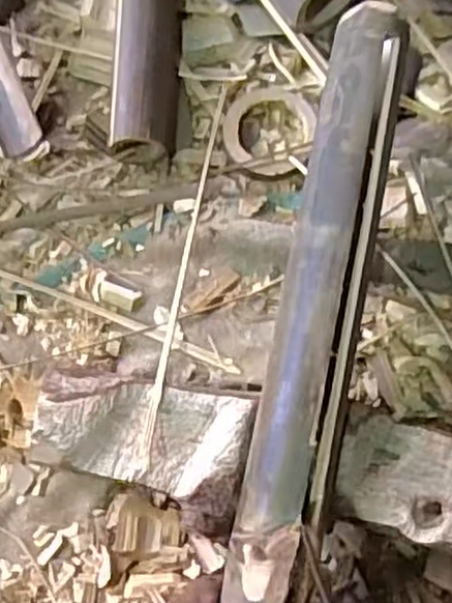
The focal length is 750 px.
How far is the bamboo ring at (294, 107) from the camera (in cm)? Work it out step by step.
Opposite edges: (221, 132), (314, 132)
Real span ≈ 7.4 cm
Span in pixels = 314 - 221 = 93 px
Depth = focal length * real span / span in pixels = 750 * 7.4 / 93 = 59.7 cm
